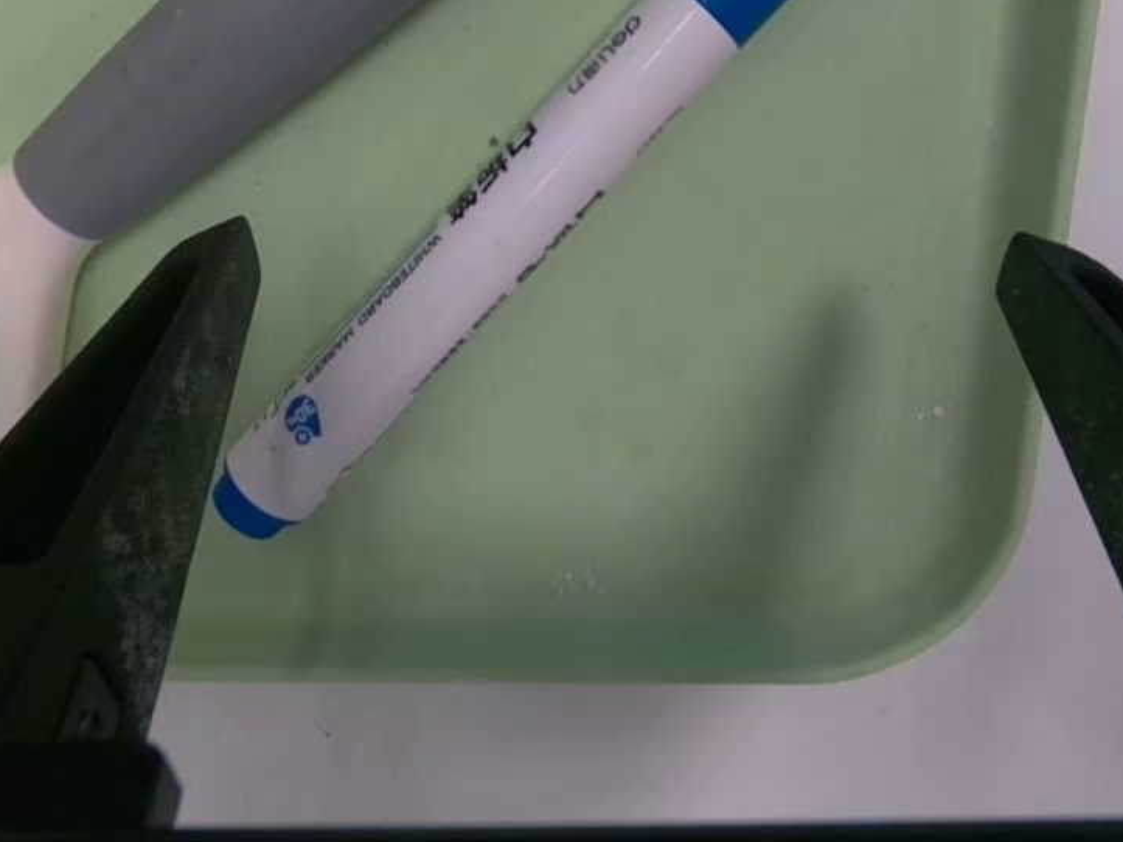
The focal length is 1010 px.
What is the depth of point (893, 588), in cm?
17.8
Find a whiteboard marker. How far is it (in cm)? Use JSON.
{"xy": [564, 157], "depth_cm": 14.5}
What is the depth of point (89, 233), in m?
0.153
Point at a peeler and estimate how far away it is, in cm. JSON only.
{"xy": [250, 34], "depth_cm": 13.8}
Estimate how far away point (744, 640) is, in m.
0.179
